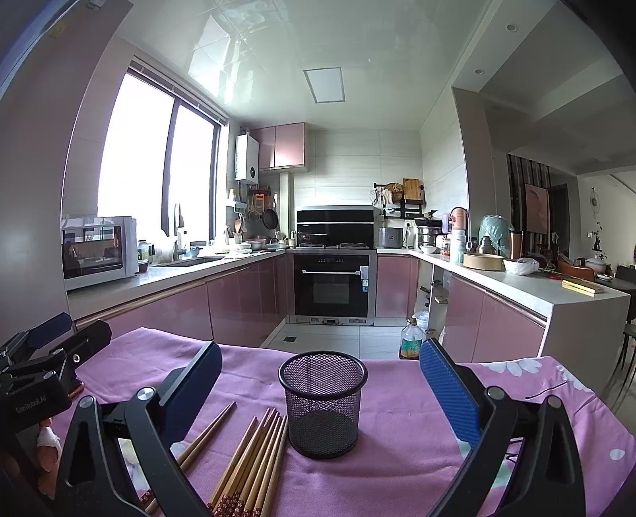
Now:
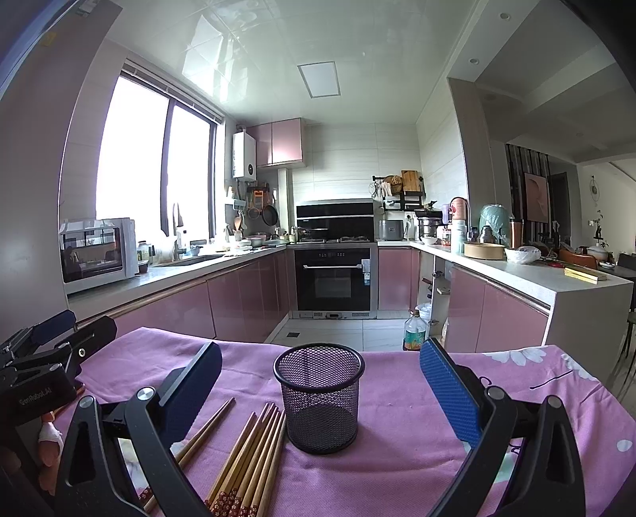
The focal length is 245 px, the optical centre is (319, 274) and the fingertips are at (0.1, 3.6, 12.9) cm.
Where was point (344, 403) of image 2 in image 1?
[345, 409]
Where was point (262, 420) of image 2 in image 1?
[263, 425]
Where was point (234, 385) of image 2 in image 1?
[235, 389]
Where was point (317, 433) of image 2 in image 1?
[318, 438]
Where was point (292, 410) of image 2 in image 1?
[295, 416]
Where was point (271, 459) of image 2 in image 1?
[273, 463]
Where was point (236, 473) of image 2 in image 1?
[239, 477]
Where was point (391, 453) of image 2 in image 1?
[391, 459]
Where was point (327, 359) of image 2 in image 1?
[330, 366]
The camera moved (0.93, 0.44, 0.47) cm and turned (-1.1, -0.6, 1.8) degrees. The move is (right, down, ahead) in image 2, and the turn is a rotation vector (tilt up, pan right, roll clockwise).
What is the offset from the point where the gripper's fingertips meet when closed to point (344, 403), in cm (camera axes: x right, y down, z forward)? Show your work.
Same point in image 1: (345, 409)
Lens distortion: too large to triangulate
Estimated depth ≈ 20.0 cm
Right of the camera ≈ 2.2 cm
Down from the camera ≈ 11.7 cm
From the fingertips = (right, down, depth) - fingertips = (2.2, 11.7, 20.0) - (0.1, 3.6, 12.9) = (2.1, 8.1, 7.1) cm
Between the fingers? no
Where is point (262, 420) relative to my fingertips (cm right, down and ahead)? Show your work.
Same point in image 1: (263, 425)
Lens distortion: too large to triangulate
Estimated depth ≈ 24.8 cm
Right of the camera ≈ -6.8 cm
Down from the camera ≈ 17.4 cm
From the fingertips = (right, down, depth) - fingertips = (-6.8, 17.4, 24.8) - (0.1, 3.6, 12.9) = (-6.9, 13.8, 11.9) cm
Between the fingers? no
